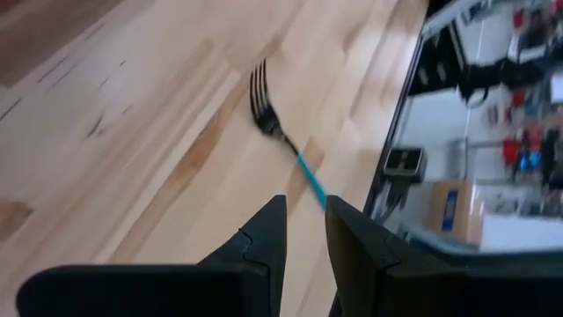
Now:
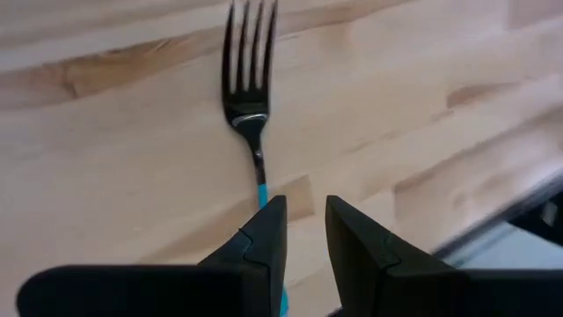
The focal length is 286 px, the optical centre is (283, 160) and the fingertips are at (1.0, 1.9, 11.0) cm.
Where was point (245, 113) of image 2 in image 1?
[269, 122]
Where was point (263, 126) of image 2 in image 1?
[280, 123]
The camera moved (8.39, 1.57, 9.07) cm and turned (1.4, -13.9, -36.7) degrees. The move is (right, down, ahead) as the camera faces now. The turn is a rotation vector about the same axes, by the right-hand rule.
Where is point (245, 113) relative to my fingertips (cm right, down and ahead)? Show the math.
In image 1: (269, 122)
Lens distortion: small
Without the rotation = (269, 122) rotated by (-1.4, 13.9, 36.7) degrees = (358, 149)
Parallax in x = 358 - 245 = 113 px
Pixels from centre = 358 - 283 = 75 px
Depth = (focal length * move right - pixels from centre * move ahead) / parallax = (286 * 8.39 - 75 * 9.07) / 113 = (2399.54 - 680.25) / 113 = 1719.29 / 113 = 15.2 cm
Right of the camera = (x - centre x) * depth / focal length = (245 - 283) * 15.2 / 286 = -2.0 cm
Down from the camera = (y - centre y) * depth / focal length = (113 - 160) * 15.2 / 286 = -2.5 cm
Offset = (right, down, depth) - fingertips = (-2.0, -2.5, 15.2) - (1.0, 1.9, 11.0) = (-3.0, -4.4, 4.2) cm
Would the fingertips close on that exact spot? no
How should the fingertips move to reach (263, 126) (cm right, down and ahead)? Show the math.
In image 1: (280, 123)
Lens distortion: small
Without the rotation = (280, 123) rotated by (-1.4, 13.9, 36.7) degrees = (367, 156)
Parallax in x = 367 - 263 = 104 px
Pixels from centre = 367 - 283 = 84 px
Depth = (focal length * move right - pixels from centre * move ahead) / parallax = (286 * 8.39 - 84 * 9.07) / 104 = (2399.54 - 761.88) / 104 = 1637.66 / 104 = 15.7 cm
Right of the camera = (x - centre x) * depth / focal length = (263 - 283) * 15.7 / 286 = -1.1 cm
Down from the camera = (y - centre y) * depth / focal length = (126 - 160) * 15.7 / 286 = -1.9 cm
Offset = (right, down, depth) - fingertips = (-1.1, -1.9, 15.7) - (1.0, 1.9, 11.0) = (-2.1, -3.8, 4.7) cm
Would the fingertips close on that exact spot? no
